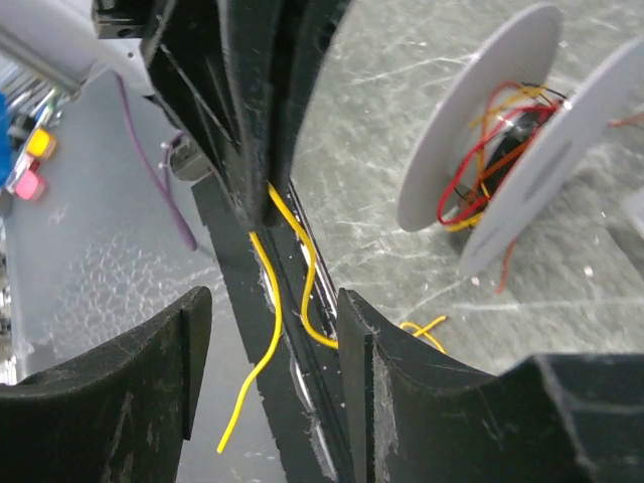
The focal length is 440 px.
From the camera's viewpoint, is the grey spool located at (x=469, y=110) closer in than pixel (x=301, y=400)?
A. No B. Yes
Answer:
B
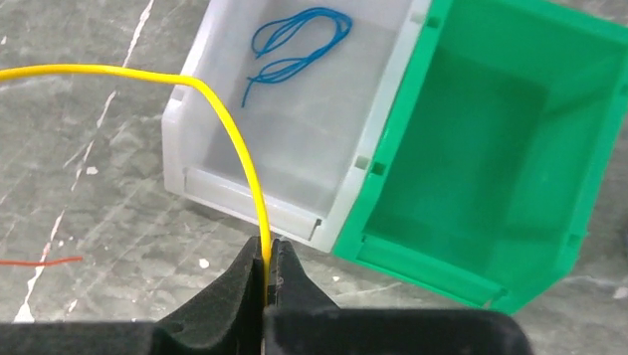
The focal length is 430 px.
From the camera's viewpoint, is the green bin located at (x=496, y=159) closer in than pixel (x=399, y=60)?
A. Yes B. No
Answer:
B
